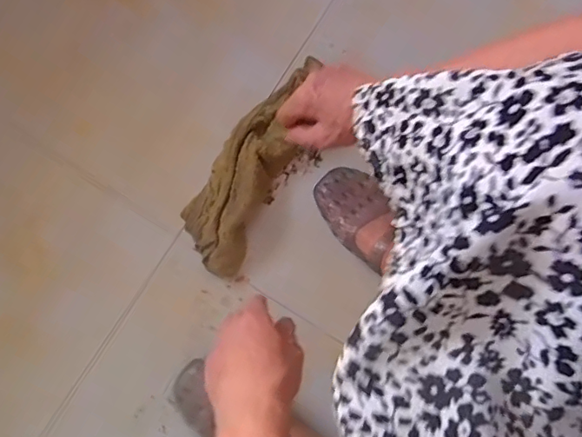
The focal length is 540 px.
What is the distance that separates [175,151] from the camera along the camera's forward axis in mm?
713

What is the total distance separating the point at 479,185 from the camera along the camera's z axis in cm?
23.1

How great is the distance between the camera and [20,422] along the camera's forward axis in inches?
23.36

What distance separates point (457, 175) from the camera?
0.810 ft

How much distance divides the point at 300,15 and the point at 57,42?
329 millimetres

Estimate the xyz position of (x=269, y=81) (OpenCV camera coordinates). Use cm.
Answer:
(-2.8, -17.9, 70.6)

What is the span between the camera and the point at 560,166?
20.4 centimetres

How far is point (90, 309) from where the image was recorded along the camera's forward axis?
65.9cm

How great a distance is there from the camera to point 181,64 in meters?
0.726

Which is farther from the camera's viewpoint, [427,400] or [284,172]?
[284,172]

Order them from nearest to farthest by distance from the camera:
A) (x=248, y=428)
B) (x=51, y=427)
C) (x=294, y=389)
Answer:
(x=248, y=428)
(x=294, y=389)
(x=51, y=427)

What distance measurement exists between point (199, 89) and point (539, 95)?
1.845ft

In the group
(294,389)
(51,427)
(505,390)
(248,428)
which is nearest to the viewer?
(505,390)

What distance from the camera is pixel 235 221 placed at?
649 millimetres

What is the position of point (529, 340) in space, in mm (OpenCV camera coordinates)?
(104, 54, 237)

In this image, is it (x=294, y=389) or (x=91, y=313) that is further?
(x=91, y=313)

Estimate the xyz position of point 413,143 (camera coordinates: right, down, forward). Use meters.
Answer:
(0.064, -0.039, 0.284)

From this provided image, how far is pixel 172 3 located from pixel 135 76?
11.2 centimetres

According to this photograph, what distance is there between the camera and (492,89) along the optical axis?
0.242 meters

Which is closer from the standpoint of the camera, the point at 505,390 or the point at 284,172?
the point at 505,390

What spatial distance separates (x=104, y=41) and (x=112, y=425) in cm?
49.2

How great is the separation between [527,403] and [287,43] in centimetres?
58.0

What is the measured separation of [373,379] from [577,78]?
0.515ft
